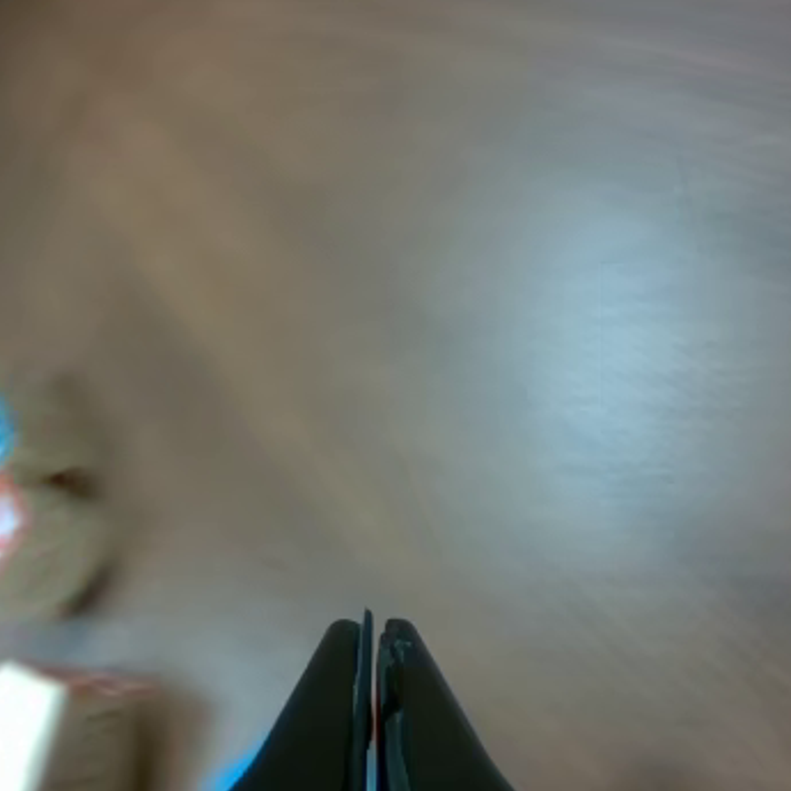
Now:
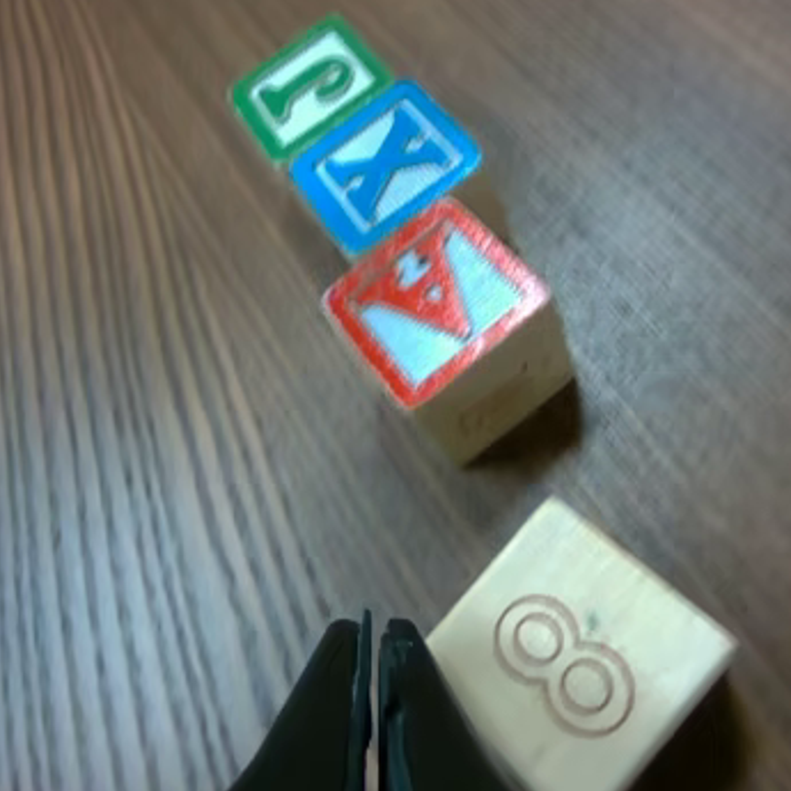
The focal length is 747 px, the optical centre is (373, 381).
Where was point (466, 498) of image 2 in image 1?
[69, 631]
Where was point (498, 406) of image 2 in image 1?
[51, 574]
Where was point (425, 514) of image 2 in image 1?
[52, 647]
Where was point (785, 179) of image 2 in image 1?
[208, 376]
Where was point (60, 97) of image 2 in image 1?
out of view
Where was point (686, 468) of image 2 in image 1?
[157, 581]
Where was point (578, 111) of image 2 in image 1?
[127, 353]
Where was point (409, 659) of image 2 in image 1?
on the gripper
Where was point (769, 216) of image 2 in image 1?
[200, 403]
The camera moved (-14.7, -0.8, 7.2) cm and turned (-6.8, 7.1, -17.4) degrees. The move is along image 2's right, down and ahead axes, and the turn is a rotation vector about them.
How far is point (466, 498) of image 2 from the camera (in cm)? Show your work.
Same point in image 1: (69, 631)
Lens distortion: small
Corrected for the turn = (69, 631) rotated by (6.8, -7.1, 17.4) degrees = (-86, 431)
Parallax in x = -86 − 466 = -552 px
Pixels from centre = -86 − 373 = -459 px
Depth = (focal length × move right − pixels from centre × move ahead) / parallax = (747 × (-14.7) − (-459) × 7.2) / (-552) = (-10980.9 − (-3304.8)) / (-552) = -7676.1 / (-552) = 13.9 cm
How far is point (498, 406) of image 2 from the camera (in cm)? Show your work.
Same point in image 1: (51, 574)
Lens distortion: small
Corrected for the turn = (51, 574) rotated by (6.8, -7.1, 17.4) degrees = (-91, 369)
Parallax in x = -91 − 498 = -589 px
Pixels from centre = -91 − 373 = -464 px
Depth = (focal length × move right − pixels from centre × move ahead) / parallax = (747 × (-14.7) − (-464) × 7.2) / (-589) = (-10980.9 − (-3340.8)) / (-589) = -7640.1 / (-589) = 13.0 cm
